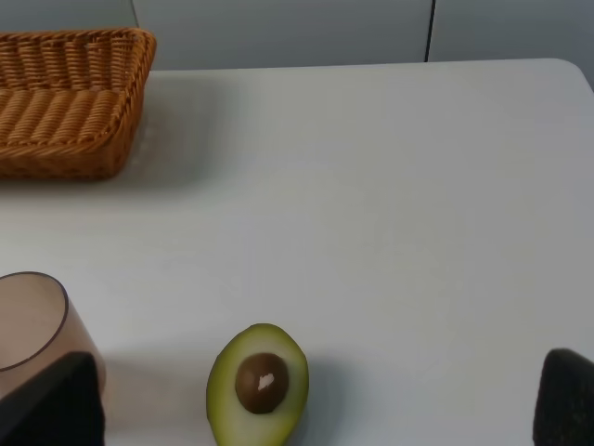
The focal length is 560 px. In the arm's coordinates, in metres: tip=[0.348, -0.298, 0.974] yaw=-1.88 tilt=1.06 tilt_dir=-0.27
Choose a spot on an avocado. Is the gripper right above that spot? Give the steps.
Avocado: pixel (258, 380)
Going straight down, the gripper lands: below the image
Error right in the image ≈ -0.043 m
Error up in the image ≈ 0.089 m
Image right, in the arm's axes = (cos(yaw), sin(yaw)) = (cos(-1.88), sin(-1.88)) = (-0.304, -0.953)
Image up, in the arm's axes = (-sin(yaw), cos(yaw)) = (0.953, -0.304)
Move = error right * image right + error up * image up = -0.043 * (-0.304, -0.953) + 0.089 * (0.953, -0.304) = (0.098, 0.014) m
Target = tip + move = (0.348, -0.298) + (0.098, 0.014) = (0.446, -0.284) m
Distance to move = sqrt(0.098^2 + 0.014^2) = 0.099 m
Lined up (within 0.02 m)? 0.099 >= 0.02, so no
